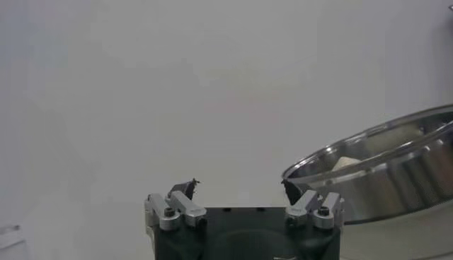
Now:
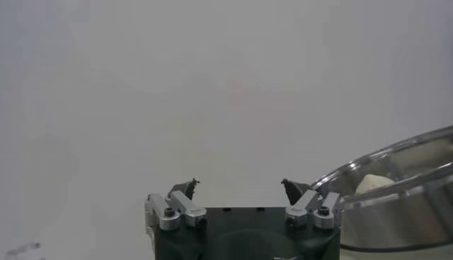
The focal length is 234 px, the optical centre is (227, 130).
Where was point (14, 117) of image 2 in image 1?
out of view
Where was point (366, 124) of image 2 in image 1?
[344, 111]
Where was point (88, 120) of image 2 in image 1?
[67, 102]
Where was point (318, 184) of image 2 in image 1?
[296, 166]
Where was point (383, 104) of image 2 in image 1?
[362, 93]
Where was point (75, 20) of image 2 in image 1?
out of view
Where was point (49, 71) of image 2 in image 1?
[24, 48]
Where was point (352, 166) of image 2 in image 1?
[329, 150]
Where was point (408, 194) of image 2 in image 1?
[373, 171]
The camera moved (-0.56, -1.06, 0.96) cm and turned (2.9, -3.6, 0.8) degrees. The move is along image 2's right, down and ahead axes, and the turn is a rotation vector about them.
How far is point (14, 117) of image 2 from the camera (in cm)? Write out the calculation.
Same point in image 1: out of view, so can't triangulate
Depth ≈ 60.4 cm
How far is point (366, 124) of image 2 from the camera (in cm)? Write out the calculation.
Same point in image 1: (344, 111)
Lens distortion: small
With the camera's turn undone = (344, 111) rotated by (-2.9, 3.6, -0.8) degrees = (362, 121)
Shift in x = 362 − 366 = -4 px, too small to triangulate
Depth ≈ 69.7 cm
